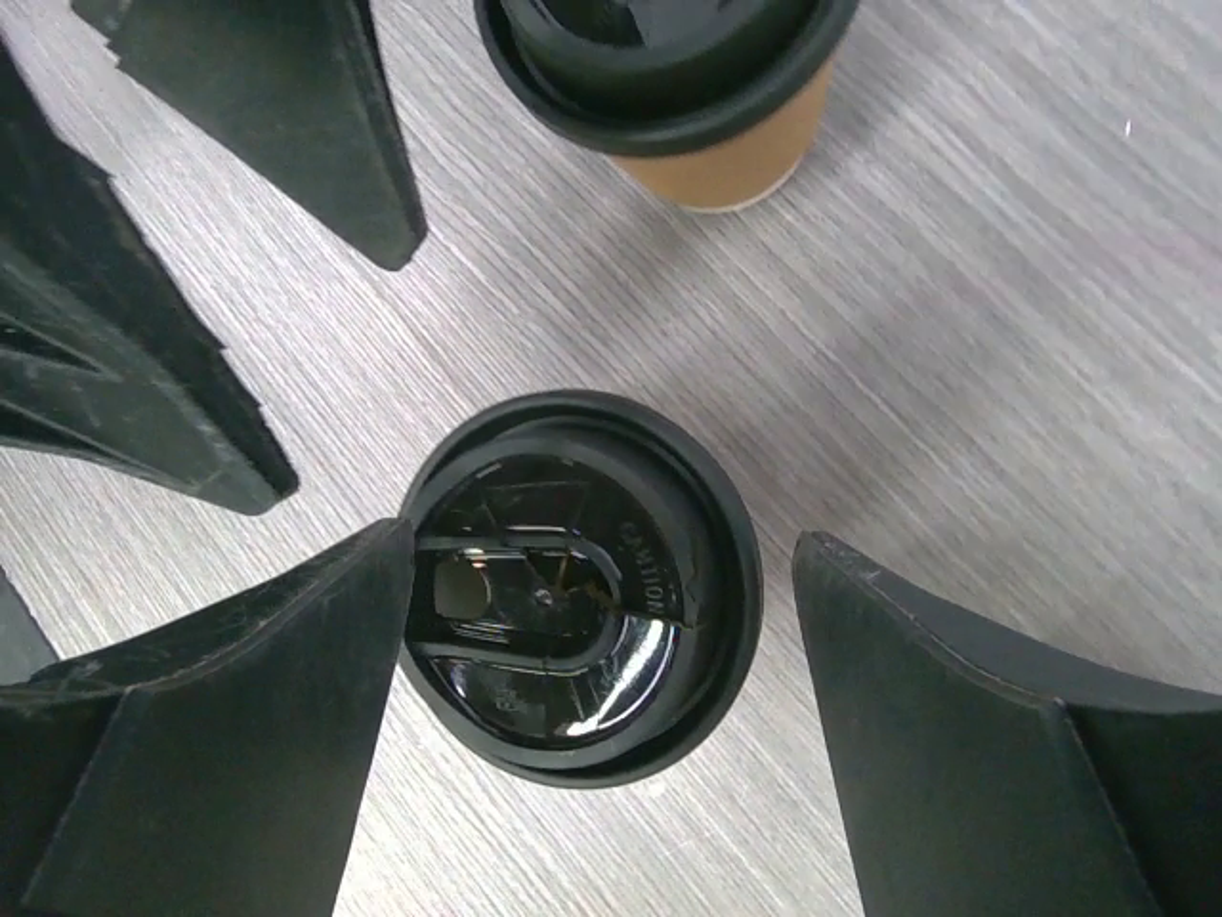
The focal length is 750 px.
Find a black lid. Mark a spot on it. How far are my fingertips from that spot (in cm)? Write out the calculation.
Where the fingertips would meet: at (599, 548), depth ≈ 14.9 cm
Black lid: at (571, 583), depth ≈ 15.4 cm
Forward = object depth - fingertip depth = 15.4 - 14.9 = 0.5 cm
Right of the fingertips ≈ -0.6 cm
Down from the fingertips ≈ 0.8 cm
Straight-line distance = sqrt(forward^2 + right^2 + down^2) = sqrt(0.5^2 + (-0.6)^2 + 0.8^2) = 1.1 cm
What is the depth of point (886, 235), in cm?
23.5
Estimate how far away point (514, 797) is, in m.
0.273
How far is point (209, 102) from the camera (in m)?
0.151
